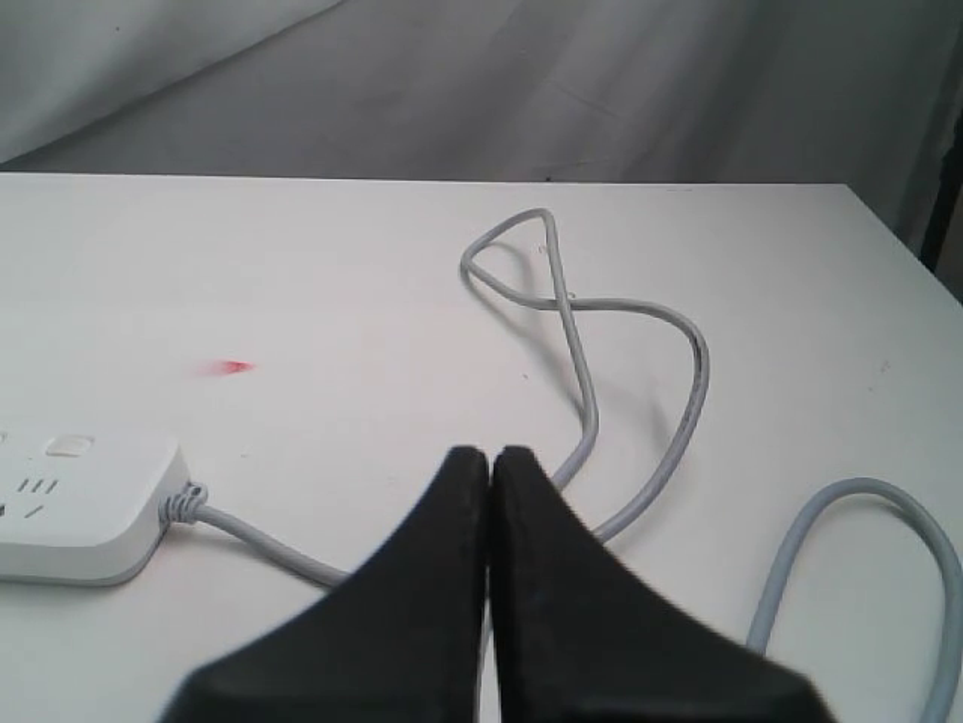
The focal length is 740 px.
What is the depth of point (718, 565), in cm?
32.9
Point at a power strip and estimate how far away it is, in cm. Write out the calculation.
Location: (82, 490)
Edges: (83, 583), (96, 429)
Size in pixels = √((96 - 83)² + (583 - 429)²) = 155 px
True size ≈ 7.1 cm
Distance = focal length × true size / size in pixels = 740 × 7.1 / 155 = 33.9 cm
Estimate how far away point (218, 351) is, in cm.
45.3
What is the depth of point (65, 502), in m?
0.314
